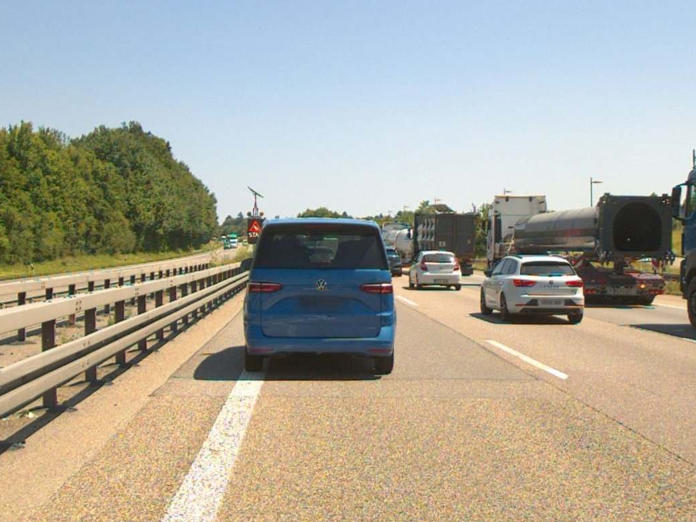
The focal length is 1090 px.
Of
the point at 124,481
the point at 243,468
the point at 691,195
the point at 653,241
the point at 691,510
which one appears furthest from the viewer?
the point at 653,241

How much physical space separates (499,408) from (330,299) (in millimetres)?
2874

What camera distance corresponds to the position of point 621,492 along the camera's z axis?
703 centimetres

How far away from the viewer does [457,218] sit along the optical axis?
66.6m

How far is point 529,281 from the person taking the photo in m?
23.3

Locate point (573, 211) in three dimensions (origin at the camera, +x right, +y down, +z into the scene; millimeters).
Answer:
(7617, -1598, 37098)

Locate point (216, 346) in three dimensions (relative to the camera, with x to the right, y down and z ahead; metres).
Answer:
(-2.09, 1.29, 17.23)

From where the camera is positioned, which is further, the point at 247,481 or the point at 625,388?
the point at 625,388

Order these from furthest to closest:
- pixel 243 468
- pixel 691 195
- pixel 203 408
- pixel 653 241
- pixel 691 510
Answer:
pixel 653 241
pixel 691 195
pixel 203 408
pixel 243 468
pixel 691 510

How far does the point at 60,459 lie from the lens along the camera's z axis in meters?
7.91

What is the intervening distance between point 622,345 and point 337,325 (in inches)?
273

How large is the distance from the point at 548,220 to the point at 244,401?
100ft

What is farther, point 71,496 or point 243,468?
point 243,468

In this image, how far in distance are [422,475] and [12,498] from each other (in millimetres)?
2690

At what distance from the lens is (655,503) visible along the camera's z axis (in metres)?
6.71

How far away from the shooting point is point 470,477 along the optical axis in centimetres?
743

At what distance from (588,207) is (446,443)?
91.0 ft

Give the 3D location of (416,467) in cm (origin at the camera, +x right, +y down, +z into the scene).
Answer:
(49, 141, 784)

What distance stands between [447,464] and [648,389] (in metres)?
5.09

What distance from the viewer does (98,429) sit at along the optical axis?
9274 mm

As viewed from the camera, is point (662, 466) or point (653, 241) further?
point (653, 241)

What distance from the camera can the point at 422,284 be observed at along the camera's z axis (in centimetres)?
4282

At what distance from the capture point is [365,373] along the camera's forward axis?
44.2 feet
